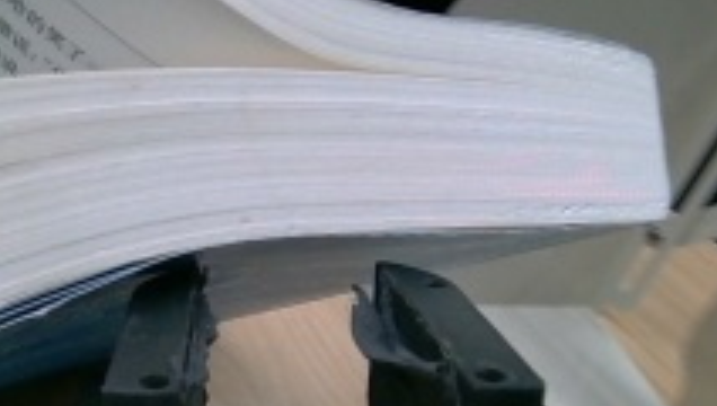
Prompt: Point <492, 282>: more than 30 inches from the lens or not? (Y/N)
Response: N

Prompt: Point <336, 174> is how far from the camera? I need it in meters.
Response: Close to 0.099 meters.

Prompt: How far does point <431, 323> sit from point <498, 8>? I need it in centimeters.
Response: Estimated: 24.1 centimeters.

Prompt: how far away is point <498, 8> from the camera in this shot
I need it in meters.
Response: Its depth is about 0.308 meters.

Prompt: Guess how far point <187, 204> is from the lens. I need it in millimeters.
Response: It's roughly 89 millimeters from the lens.

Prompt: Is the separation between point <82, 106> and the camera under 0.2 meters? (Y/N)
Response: Y

